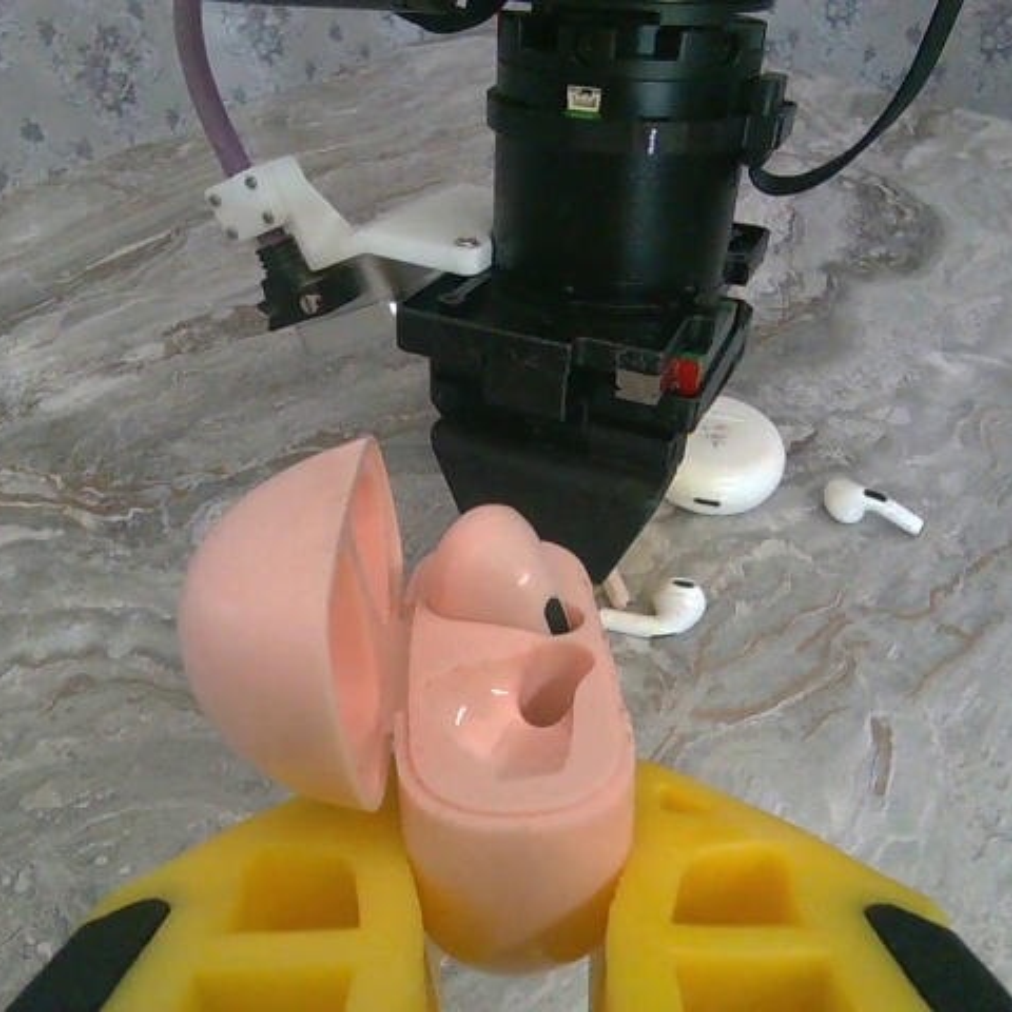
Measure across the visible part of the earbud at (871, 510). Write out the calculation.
Physical span ~ 3.2 cm
Edges: (826, 493), (920, 530)
Apparent span = sqrt((920 - 826)**2 + (530 - 493)**2) = 101 px
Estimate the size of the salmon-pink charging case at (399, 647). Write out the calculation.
Physical span ~ 4.5 cm
Edges: (245, 498), (622, 863)
Apparent span = sqrt((622 - 245)**2 + (863 - 498)**2) = 525 px
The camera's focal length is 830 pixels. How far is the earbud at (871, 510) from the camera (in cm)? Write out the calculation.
Distance = focal length * physical span / apparent span = 830 * 3.2 / 101 = 26.3 cm
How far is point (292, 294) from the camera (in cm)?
22.2
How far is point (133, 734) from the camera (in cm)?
22.6
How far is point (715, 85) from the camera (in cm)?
16.2
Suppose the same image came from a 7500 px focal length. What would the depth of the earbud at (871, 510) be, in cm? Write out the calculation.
Distance = focal length * physical span / apparent span = 7500 * 3.2 / 101 = 237.6 cm
